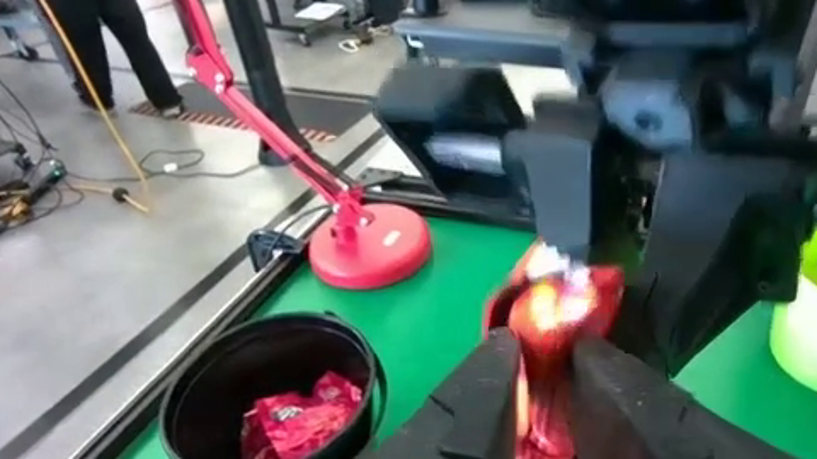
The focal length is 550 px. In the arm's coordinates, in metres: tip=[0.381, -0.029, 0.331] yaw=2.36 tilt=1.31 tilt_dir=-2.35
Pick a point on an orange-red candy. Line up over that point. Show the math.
Orange-red candy: pixel (543, 391)
Spot straight below the gripper: (542, 381)
Error right in the picture ≈ 0.000 m
Error up in the picture ≈ -0.003 m
Picture right, in the arm's axes = (cos(yaw), sin(yaw)) = (cos(2.36), sin(2.36)) = (-0.710, 0.704)
Picture up, in the arm's axes = (-sin(yaw), cos(yaw)) = (-0.704, -0.710)
Move = error right × picture right + error up × picture up = 0.000 × (-0.710, 0.704) + (-0.003) × (-0.704, -0.710) = (0.002, 0.002) m
Goal = tip + move = (0.381, -0.029) + (0.002, 0.002) = (0.383, -0.027) m
Length of the move = √(0.002² + 0.002²) = 0.003 m
Lined up before the move (within 0.02 m)? 0.003 < 0.02, so yes
